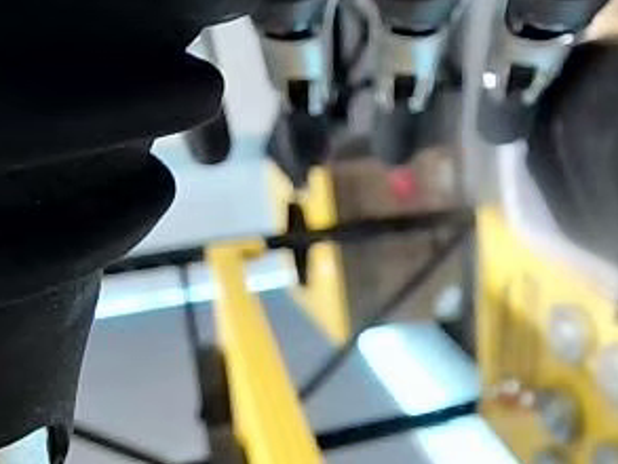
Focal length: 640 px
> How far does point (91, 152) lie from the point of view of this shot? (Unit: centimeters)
Around 6.1 cm.
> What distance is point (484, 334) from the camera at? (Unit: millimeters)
It's 1087 mm away.
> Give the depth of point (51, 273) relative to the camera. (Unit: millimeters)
Roughly 61 mm.
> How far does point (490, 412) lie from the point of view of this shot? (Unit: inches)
Roughly 42.8 in.
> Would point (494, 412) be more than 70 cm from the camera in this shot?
yes
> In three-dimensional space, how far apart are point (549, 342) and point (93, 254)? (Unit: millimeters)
My estimate is 932 mm.
